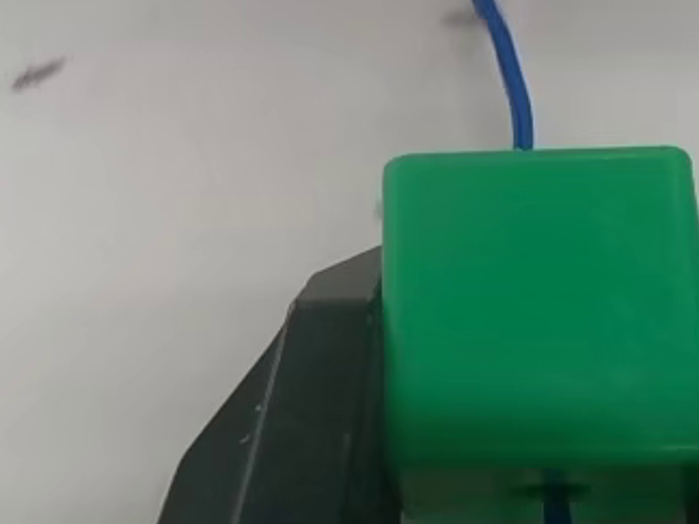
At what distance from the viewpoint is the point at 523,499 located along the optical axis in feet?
0.27

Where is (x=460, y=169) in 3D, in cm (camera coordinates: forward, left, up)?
(7.9, -1.1, 0.9)

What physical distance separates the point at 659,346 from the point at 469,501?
2.7cm

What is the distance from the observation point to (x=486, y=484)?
0.08 metres

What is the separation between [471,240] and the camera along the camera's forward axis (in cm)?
7.5

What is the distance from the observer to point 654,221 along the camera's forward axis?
7.3 cm

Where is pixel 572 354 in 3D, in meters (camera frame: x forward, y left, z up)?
(0.069, -0.019, -0.008)

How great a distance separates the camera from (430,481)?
7.7cm

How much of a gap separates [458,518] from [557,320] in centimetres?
2.9

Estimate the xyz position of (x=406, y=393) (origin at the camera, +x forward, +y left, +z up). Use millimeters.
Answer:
(71, -5, -11)

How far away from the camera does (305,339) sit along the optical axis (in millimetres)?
72

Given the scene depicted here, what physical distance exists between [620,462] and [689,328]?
1.2 centimetres

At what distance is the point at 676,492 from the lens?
0.08 meters

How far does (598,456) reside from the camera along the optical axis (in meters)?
0.07

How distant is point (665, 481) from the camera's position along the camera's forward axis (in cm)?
7.3
